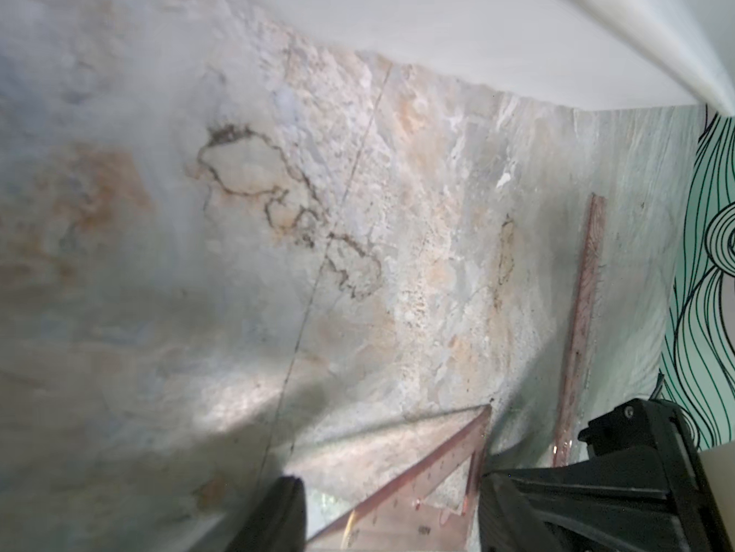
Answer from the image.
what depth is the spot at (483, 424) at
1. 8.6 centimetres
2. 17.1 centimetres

2

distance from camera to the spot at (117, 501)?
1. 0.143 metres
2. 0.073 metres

2

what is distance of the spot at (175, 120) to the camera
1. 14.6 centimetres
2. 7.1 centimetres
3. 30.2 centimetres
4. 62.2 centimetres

2

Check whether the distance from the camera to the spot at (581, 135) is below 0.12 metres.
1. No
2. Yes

1

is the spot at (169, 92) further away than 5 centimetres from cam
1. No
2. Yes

2

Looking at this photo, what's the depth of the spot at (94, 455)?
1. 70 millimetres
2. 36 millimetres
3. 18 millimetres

1

